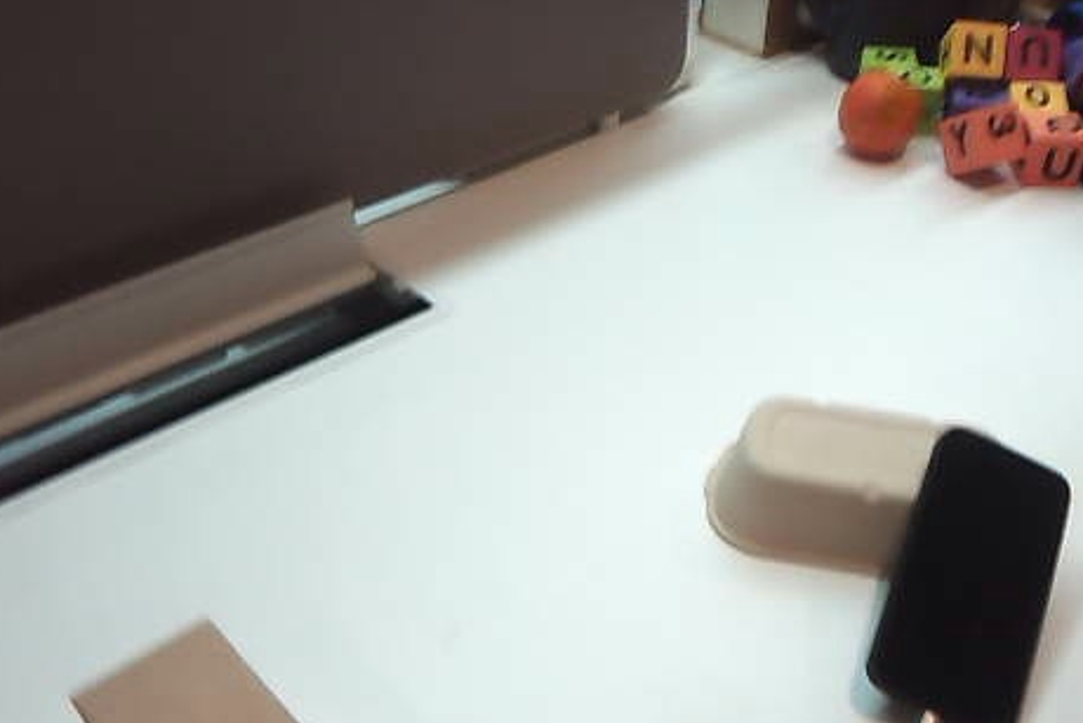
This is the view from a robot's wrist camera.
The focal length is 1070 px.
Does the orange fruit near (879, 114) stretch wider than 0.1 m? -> no
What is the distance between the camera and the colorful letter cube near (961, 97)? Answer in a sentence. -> The colorful letter cube near (961, 97) lies at roughly 1.032 m from the camera.
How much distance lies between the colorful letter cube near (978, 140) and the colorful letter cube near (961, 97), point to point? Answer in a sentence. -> Between the colorful letter cube near (978, 140) and the colorful letter cube near (961, 97), the distance is 0.087 m.
